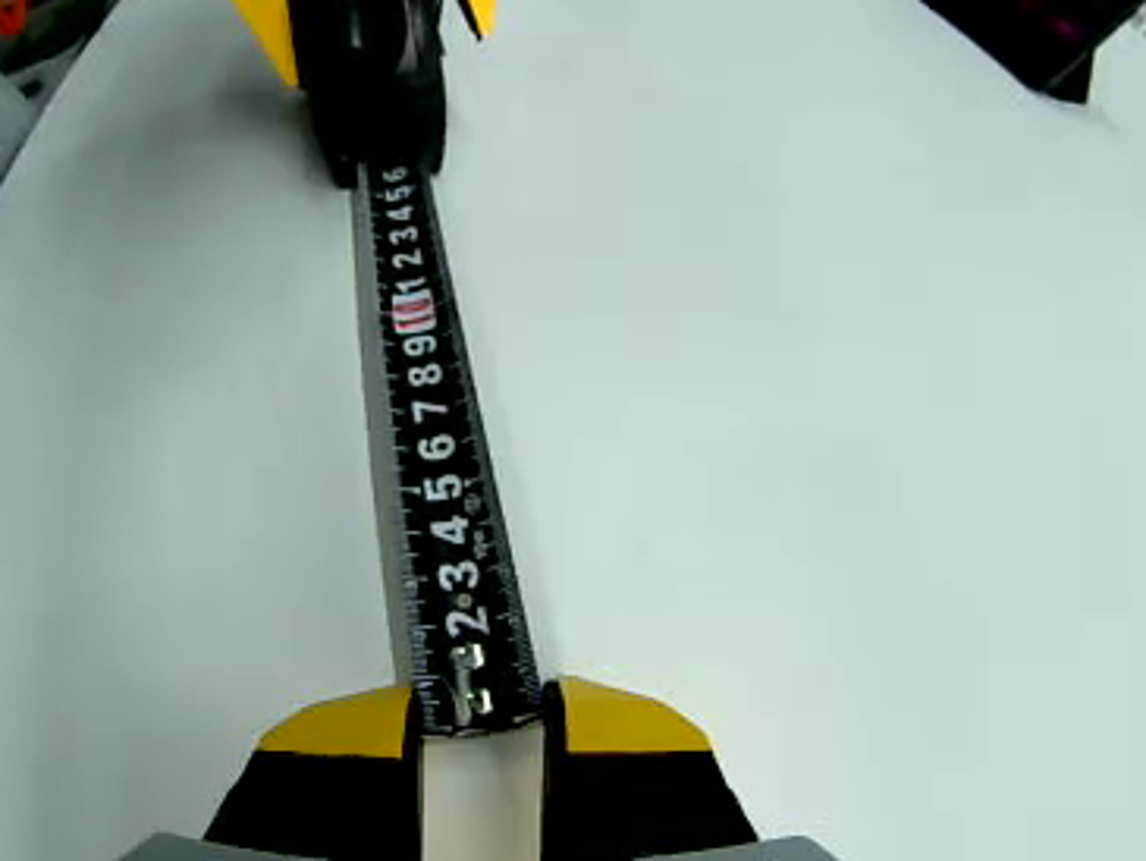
What's the camera depth reading for the tape measure near (472, 674)? Roughly is fine.
Approximately 12 cm.
Before I pick it up, is the tape measure near (472, 674) wider than 1 cm?
Yes.
